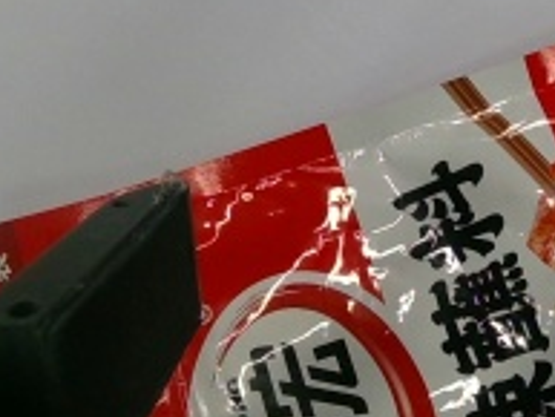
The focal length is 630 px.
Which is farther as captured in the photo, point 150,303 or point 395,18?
point 395,18

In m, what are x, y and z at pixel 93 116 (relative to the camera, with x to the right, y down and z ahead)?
(-0.057, -0.029, 0.209)

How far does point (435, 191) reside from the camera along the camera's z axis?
0.541 ft

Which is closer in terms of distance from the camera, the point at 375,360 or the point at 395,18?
the point at 375,360

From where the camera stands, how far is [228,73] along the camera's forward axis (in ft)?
0.65

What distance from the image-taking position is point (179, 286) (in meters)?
0.10

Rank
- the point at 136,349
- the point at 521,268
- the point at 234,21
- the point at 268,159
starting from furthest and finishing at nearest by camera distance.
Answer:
the point at 234,21
the point at 268,159
the point at 521,268
the point at 136,349

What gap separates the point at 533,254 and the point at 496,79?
0.162 feet

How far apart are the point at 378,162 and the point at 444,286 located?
0.04 meters

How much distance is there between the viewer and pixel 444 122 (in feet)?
0.55

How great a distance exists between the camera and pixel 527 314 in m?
0.15

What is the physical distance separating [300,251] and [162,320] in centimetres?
8.4

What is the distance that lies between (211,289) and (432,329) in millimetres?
61

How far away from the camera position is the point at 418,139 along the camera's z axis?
0.17 m

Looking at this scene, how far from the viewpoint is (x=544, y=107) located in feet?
0.51

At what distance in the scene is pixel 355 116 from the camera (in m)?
0.17

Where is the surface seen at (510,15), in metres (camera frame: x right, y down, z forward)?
(0.070, -0.058, 0.177)
